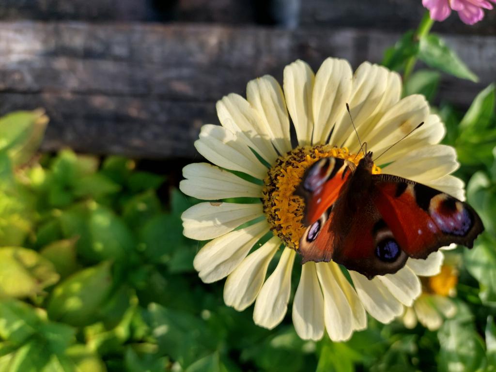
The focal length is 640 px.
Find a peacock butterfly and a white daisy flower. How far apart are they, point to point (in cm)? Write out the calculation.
Peacock butterfly: pixel (376, 217), depth ~ 14.8 cm
White daisy flower: pixel (286, 209), depth ~ 15.9 cm
Offset across the image ~ 2.0 cm
Depth offset = 15.9 - 14.8 = 1.1 cm
Total distance = sqrt(offset across the image**2 + depth offset**2) = sqrt(2.0**2 + 1.1**2) = 2.3 cm
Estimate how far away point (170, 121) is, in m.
0.219
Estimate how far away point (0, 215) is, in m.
0.197
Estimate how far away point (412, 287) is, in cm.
15.6
